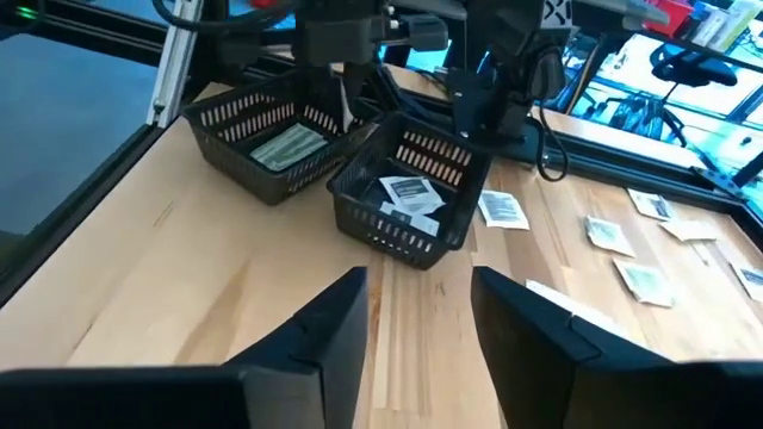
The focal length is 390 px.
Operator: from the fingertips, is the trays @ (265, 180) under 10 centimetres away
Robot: No
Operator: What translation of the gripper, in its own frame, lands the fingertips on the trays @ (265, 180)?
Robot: Left 11.5 centimetres / down 3.1 centimetres / forward 21.5 centimetres
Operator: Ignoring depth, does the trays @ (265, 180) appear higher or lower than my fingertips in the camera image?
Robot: Higher
